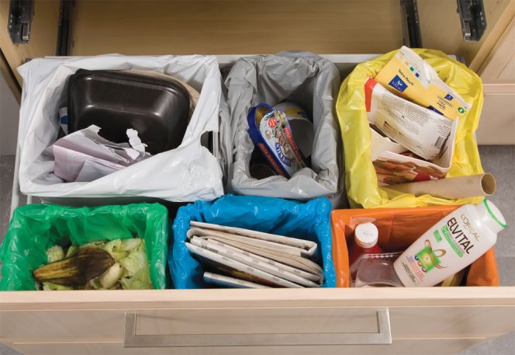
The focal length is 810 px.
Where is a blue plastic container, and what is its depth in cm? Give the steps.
Pixel: (254, 220)
Endpoints: (173, 238), (330, 220)
Apparent size = sqrt((330 - 173)^2 + (238 - 220)^2) = 158 px
Real size ≈ 24.1 cm
Distance = focal length * real size / apparent size = 810 * 24.1 / 158 = 123.6 cm
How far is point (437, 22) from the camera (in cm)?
141.6
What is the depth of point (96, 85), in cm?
125.4
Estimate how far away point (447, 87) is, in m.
1.277
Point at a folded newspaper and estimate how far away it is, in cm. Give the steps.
Pixel: (254, 257)
Endpoints: (186, 243), (323, 274)
Apparent size = sqrt((323 - 186)^2 + (274 - 243)^2) = 140 px
Real size ≈ 20.8 cm
Distance = focal length * real size / apparent size = 810 * 20.8 / 140 = 120.3 cm
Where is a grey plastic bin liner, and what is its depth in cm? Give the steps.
Pixel: (272, 91)
Endpoints: (269, 55), (302, 198)
Apparent size = sqrt((302 - 269)^2 + (198 - 55)^2) = 147 px
Real size ≈ 23.9 cm
Distance = focal length * real size / apparent size = 810 * 23.9 / 147 = 131.7 cm
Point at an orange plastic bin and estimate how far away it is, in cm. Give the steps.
Pixel: (399, 238)
Endpoints: (331, 226), (494, 255)
Apparent size = sqrt((494 - 331)^2 + (255 - 226)^2) = 166 px
Real size ≈ 25.3 cm
Distance = focal length * real size / apparent size = 810 * 25.3 / 166 = 123.5 cm
